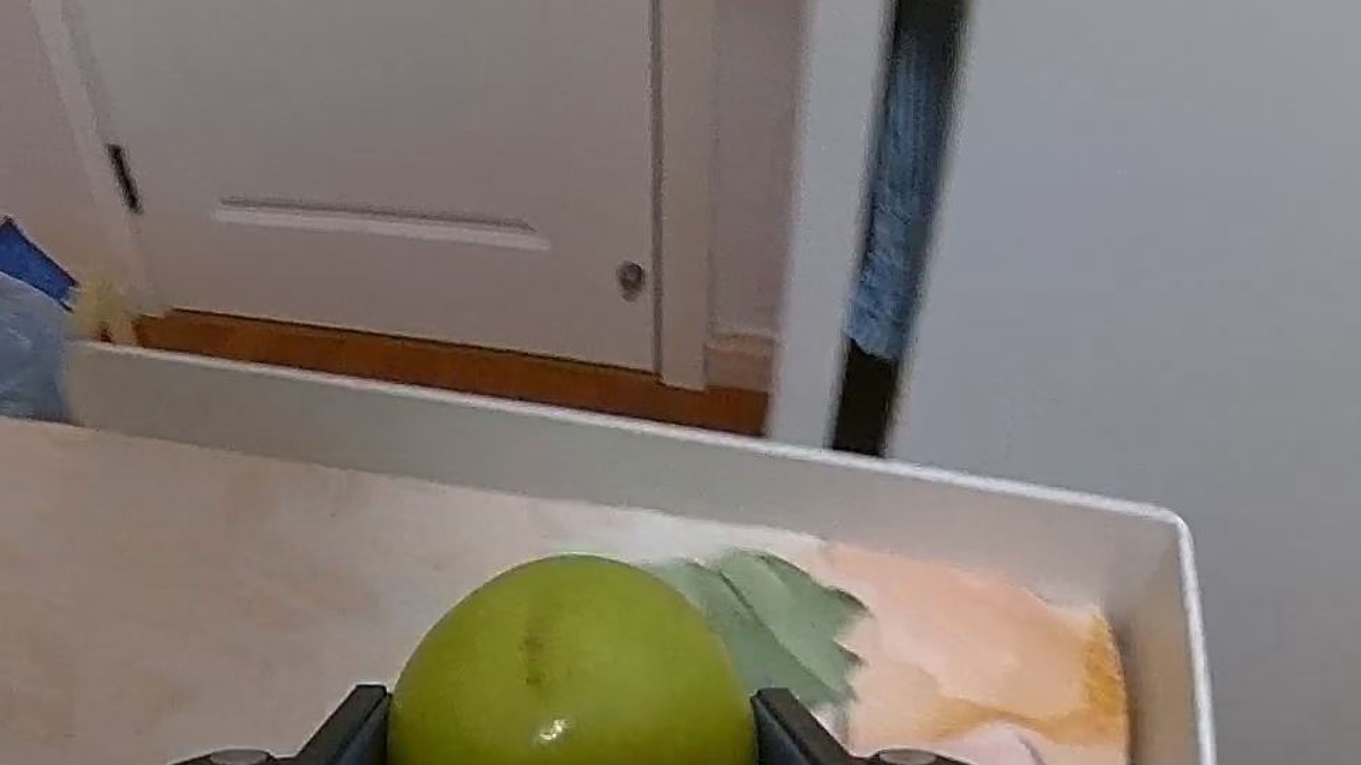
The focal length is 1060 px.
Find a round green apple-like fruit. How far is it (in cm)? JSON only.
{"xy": [572, 738], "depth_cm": 11.2}
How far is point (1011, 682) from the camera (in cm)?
19.7
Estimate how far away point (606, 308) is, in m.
1.309
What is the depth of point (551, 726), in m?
0.112
